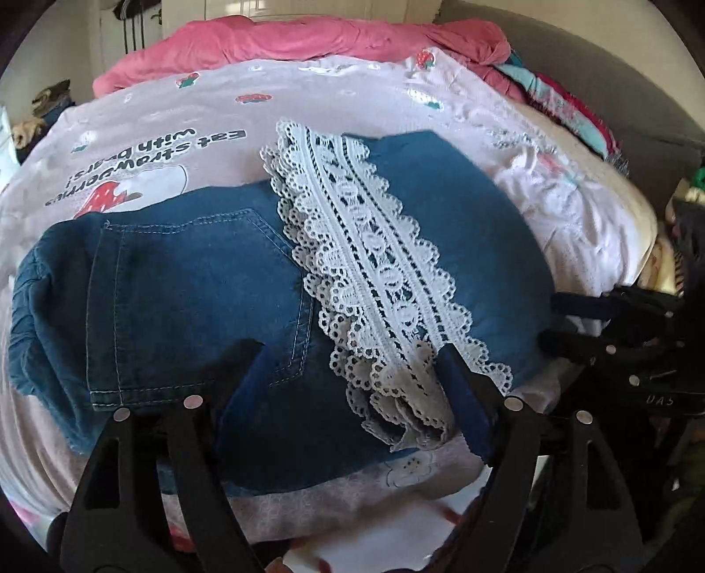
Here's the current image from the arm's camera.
Prompt: what depth is the spot at pixel (510,179) at
A. 42.1 centimeters
B. 116.3 centimeters
C. 25.3 centimeters
D. 69.9 centimeters
Response: C

Prompt: what depth is the spot at pixel (244,244) at
A. 13.1 centimeters
B. 20.2 centimeters
C. 5.5 centimeters
D. 8.5 centimeters
Response: A

Prompt: what depth is the spot at pixel (197,154) at
A. 21.2 centimeters
B. 43.6 centimeters
C. 10.3 centimeters
D. 5.0 centimeters
Response: A

Prompt: what depth is the spot at pixel (345,303) at
A. 23.3 centimeters
B. 11.4 centimeters
Response: B

